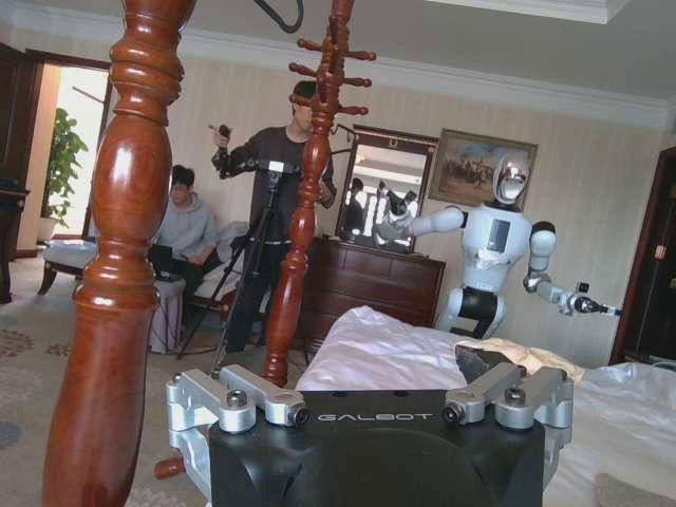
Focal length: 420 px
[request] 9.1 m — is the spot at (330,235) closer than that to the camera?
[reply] yes
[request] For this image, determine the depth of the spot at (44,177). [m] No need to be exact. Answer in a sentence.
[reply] Relative to the camera, the spot at (44,177) sits at a depth of 4.54 m.
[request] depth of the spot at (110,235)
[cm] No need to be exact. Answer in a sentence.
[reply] The distance from the camera to the spot at (110,235) is 44 cm.
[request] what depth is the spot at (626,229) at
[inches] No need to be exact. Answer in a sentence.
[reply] The spot at (626,229) is at a depth of 136 in.
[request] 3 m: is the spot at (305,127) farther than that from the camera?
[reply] no
